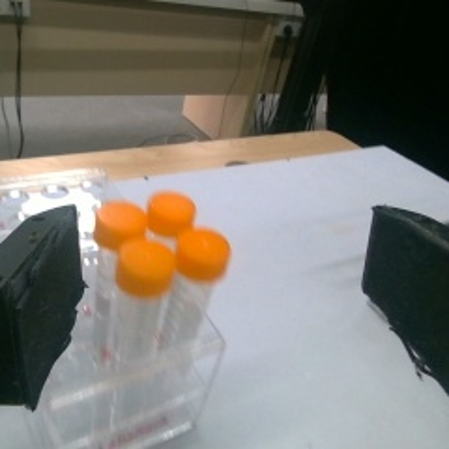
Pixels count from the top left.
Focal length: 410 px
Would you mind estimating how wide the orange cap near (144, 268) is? Approx. 1.9 centimeters.
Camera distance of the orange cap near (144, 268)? Approx. 13.7 centimeters.
